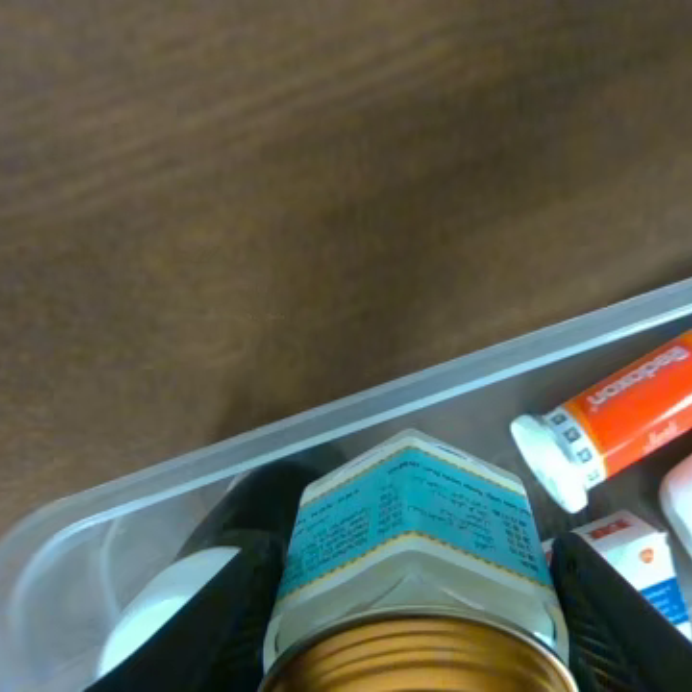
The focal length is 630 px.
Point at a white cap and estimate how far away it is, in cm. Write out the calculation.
Position in the image: (562, 479)
Endpoints: (516, 418), (583, 506)
Apparent span = sqrt((583 - 516)**2 + (506 - 418)**2) = 111 px
Actual span ~ 3.5 cm
Depth = focal length * actual span / apparent span = 630 * 3.5 / 111 = 19.9 cm
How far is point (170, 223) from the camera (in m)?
0.212
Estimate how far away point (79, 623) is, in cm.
20.8
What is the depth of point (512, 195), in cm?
22.4
